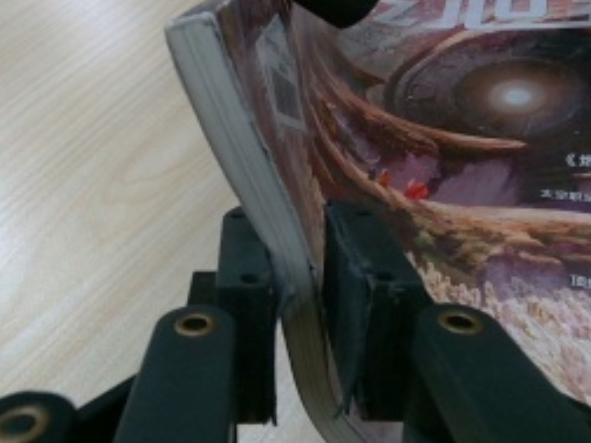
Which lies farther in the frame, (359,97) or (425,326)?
(359,97)

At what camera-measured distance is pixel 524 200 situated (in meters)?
0.183

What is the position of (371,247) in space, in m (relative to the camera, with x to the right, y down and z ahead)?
(0.013, 0.004, 0.088)

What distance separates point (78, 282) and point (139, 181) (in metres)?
0.054

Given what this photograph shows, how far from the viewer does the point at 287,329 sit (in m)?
0.094

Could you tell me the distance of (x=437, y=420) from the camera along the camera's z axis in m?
0.070

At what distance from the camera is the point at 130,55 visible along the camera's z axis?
0.294 m

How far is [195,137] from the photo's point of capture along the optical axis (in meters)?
0.237

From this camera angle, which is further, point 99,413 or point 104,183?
point 104,183

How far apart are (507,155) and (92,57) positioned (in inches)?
9.46

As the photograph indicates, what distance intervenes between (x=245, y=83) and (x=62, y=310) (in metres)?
0.144

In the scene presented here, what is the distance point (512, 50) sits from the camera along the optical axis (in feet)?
0.776

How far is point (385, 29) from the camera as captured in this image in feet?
0.860

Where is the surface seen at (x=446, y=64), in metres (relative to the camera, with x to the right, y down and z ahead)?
(0.069, -0.072, 0.237)

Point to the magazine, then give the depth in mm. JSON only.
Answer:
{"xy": [519, 101], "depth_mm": 214}

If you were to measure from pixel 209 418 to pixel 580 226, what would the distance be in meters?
0.158

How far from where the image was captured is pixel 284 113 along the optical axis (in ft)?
0.350

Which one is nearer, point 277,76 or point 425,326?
point 425,326
